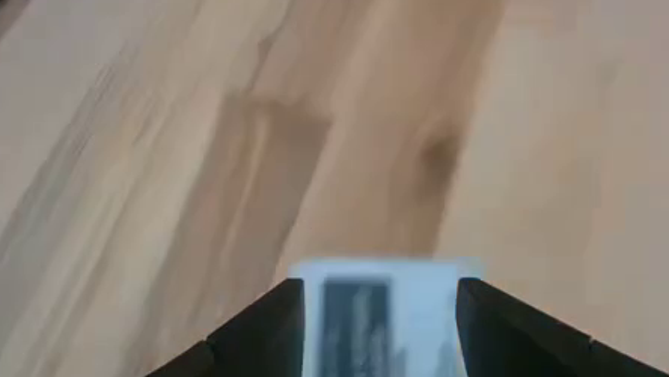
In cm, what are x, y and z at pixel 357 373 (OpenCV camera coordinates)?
(0.7, 5.2, 13.6)

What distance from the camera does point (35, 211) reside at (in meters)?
0.159

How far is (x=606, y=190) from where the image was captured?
0.518 ft

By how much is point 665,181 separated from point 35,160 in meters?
0.212

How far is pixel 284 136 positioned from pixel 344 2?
6.4 centimetres

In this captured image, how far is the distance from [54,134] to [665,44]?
0.224m

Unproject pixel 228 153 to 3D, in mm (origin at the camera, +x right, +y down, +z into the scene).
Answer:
(-36, -12, 167)

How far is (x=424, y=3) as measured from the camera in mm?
193

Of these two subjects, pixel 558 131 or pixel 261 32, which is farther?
pixel 261 32

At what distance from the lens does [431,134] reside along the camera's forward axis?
0.168 meters

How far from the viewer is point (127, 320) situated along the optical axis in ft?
0.470

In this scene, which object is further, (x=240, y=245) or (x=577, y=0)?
(x=577, y=0)

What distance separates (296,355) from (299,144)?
89 millimetres

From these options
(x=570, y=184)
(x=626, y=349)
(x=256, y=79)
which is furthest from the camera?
(x=256, y=79)

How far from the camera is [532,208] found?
156mm

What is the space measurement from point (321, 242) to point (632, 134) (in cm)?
11.2

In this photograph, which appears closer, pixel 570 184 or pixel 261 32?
pixel 570 184

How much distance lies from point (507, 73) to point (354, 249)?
8.7cm

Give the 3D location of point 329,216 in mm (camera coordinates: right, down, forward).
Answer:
(-2, 9, 156)

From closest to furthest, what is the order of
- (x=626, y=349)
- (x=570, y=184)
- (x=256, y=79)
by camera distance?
(x=626, y=349) < (x=570, y=184) < (x=256, y=79)

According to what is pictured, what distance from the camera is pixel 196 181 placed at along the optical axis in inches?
6.40

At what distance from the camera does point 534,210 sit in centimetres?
15.6

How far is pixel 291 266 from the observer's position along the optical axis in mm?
149
